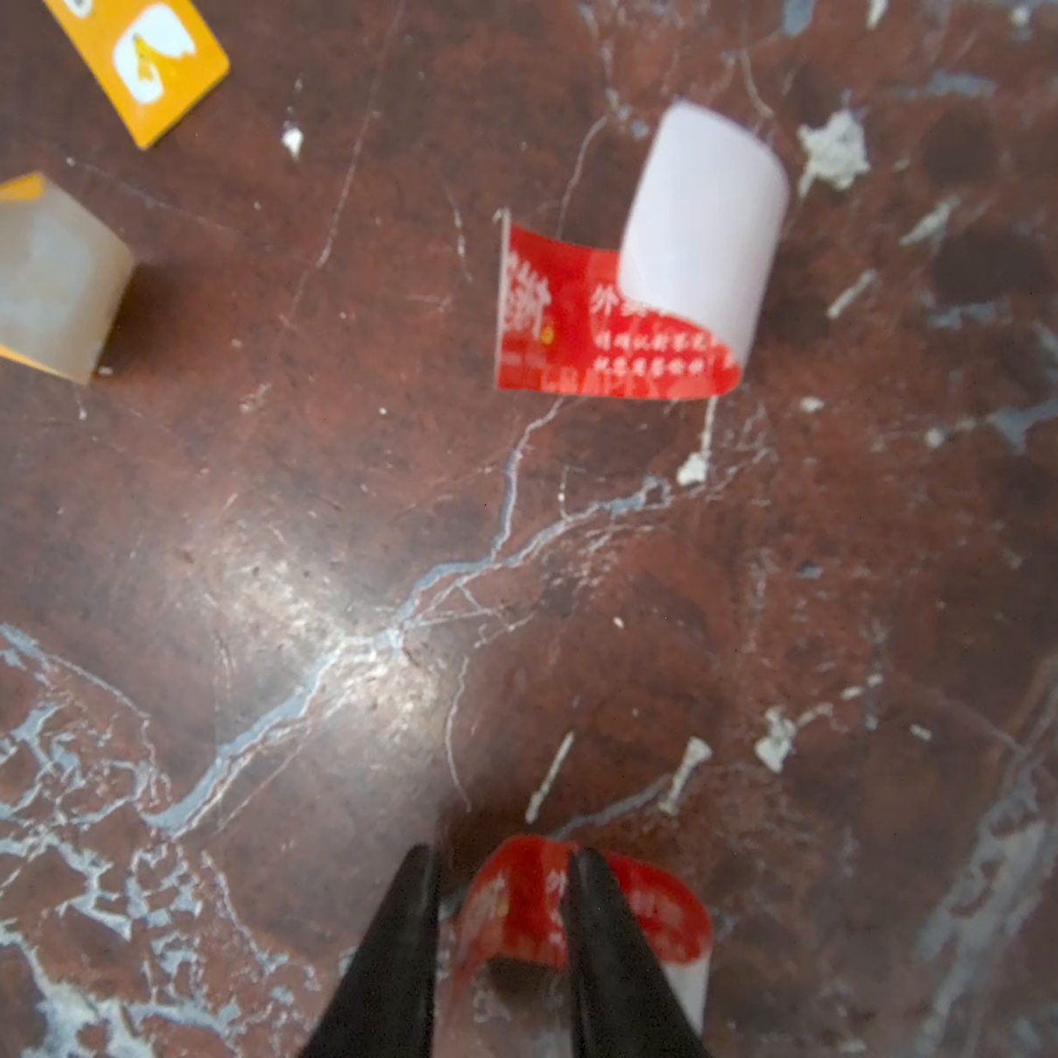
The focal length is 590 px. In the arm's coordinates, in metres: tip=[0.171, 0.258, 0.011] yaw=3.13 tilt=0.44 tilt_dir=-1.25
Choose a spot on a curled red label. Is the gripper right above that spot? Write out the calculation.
Curled red label: pixel (658, 905)
Where the gripper would land: (505, 867)
Error right in the picture: about 0.024 m
Error up in the picture: about -0.004 m
Picture right, in the arm's axes = (cos(yaw), sin(yaw)) = (cos(3.13), sin(3.13)) = (-1.000, 0.012)
Picture up, in the arm's axes = (-sin(yaw), cos(yaw)) = (-0.012, -1.000)
Move = error right * picture right + error up * picture up = 0.024 * (-1.000, 0.012) + (-0.004) * (-0.012, -1.000) = (-0.024, 0.004) m
Goal = tip + move = (0.171, 0.258) + (-0.024, 0.004) = (0.147, 0.262) m
Length of the move = sqrt((-0.024)^2 + 0.004^2) = 0.024 m
Lined up (within 0.02 m)? 0.024 >= 0.02, so no
